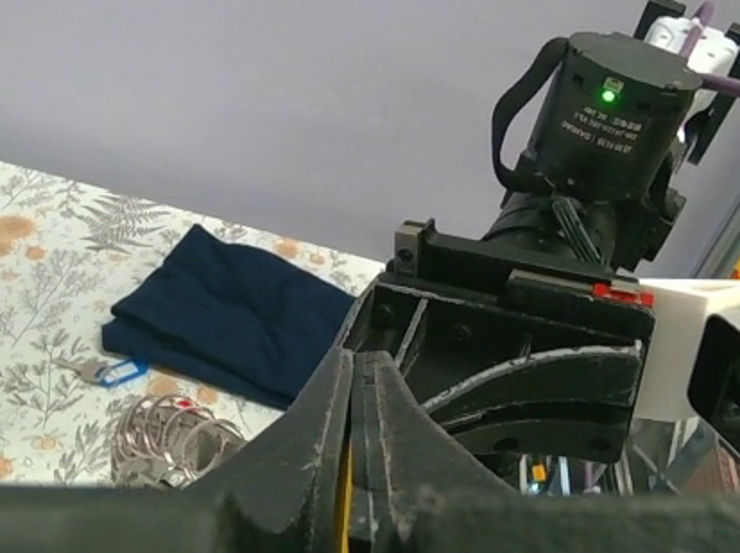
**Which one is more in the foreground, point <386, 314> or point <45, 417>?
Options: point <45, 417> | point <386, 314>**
point <386, 314>

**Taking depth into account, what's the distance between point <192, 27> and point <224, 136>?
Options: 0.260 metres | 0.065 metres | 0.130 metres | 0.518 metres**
0.130 metres

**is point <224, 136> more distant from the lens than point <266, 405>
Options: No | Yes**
Yes

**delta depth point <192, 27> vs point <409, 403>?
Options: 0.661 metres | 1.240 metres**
0.661 metres

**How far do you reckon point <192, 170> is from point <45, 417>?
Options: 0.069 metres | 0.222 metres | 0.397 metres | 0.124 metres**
0.397 metres

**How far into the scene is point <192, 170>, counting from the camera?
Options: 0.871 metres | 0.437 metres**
0.871 metres

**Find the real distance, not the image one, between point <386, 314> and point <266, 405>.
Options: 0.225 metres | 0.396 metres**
0.396 metres

